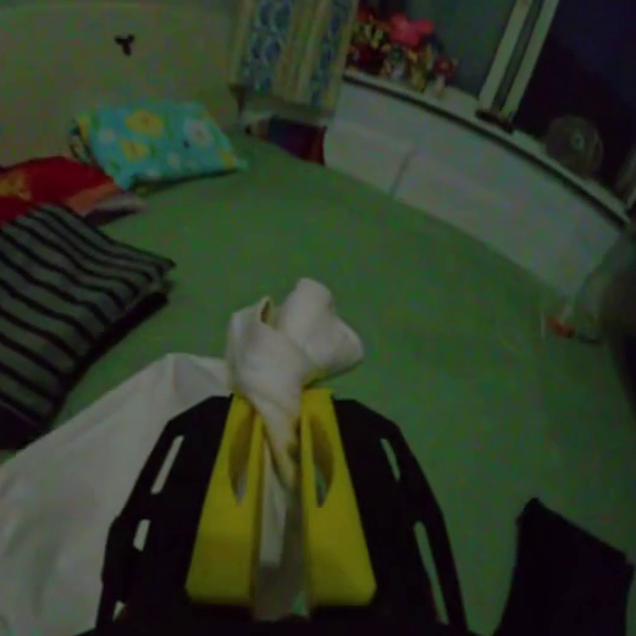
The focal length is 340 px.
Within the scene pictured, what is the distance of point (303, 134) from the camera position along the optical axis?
1.60 metres

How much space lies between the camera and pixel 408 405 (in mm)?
565

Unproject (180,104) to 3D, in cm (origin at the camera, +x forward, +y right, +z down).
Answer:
(114.4, -49.2, -83.9)

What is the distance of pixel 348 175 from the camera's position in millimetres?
1616

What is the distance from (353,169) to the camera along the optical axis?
1.60 meters

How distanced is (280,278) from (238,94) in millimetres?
1402

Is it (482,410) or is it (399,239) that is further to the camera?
(399,239)

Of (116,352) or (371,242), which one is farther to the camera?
(371,242)

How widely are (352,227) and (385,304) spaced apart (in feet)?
1.32

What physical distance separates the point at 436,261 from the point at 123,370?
95.5cm

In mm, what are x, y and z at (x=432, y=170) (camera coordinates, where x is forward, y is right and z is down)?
(1476, 513, -680)

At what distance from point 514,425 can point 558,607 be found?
0.37m

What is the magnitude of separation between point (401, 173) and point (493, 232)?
1.610 ft

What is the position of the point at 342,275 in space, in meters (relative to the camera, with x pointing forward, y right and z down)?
(0.844, 0.059, -0.105)

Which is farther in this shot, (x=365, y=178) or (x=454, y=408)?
(x=365, y=178)

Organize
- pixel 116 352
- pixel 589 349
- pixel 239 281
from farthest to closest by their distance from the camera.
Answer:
1. pixel 589 349
2. pixel 239 281
3. pixel 116 352

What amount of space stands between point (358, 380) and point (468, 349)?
331 mm

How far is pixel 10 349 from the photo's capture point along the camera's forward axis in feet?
1.17

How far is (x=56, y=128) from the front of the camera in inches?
33.82

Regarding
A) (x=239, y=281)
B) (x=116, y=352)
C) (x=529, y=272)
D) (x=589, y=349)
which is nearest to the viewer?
(x=116, y=352)

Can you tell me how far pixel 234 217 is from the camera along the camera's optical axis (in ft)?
3.12

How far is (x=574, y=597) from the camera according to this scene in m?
0.28

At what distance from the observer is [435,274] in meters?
1.01
